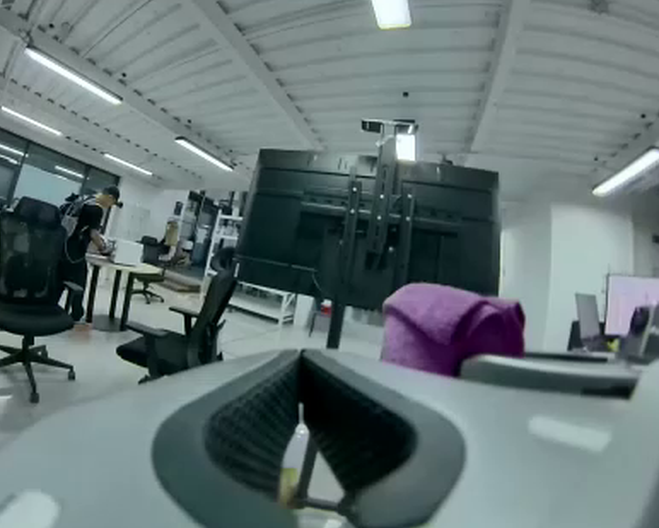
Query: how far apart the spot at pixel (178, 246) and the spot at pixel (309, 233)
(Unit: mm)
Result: 4308 mm
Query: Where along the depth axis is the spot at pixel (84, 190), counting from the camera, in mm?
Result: 3522 mm
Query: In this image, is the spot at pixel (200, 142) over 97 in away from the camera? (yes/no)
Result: yes
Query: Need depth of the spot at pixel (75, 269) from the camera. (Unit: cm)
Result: 180.4 cm
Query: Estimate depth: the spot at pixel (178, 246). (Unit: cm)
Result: 441.0 cm
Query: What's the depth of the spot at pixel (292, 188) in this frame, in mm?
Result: 1162 mm
